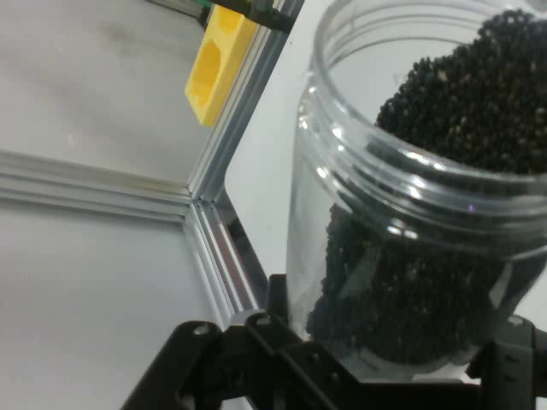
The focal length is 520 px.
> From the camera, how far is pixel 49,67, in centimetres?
Approximately 129.7 centimetres
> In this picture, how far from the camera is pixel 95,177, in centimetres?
Approximately 91.7 centimetres
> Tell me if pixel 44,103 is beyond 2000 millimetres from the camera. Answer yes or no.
No
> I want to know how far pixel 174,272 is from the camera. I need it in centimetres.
Approximately 90.3 centimetres
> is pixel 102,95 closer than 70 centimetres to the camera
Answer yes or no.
No
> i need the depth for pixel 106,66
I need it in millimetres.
Approximately 1455 millimetres
